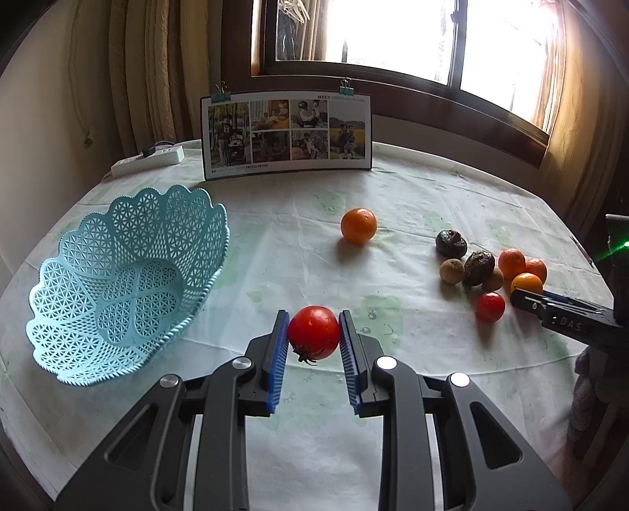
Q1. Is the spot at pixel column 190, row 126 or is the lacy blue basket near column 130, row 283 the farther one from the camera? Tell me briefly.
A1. The spot at pixel column 190, row 126 is the more distant one.

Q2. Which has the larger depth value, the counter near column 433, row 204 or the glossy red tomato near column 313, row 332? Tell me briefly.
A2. It's the counter.

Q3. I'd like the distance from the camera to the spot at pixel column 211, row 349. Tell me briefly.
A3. 0.158 metres from the camera.

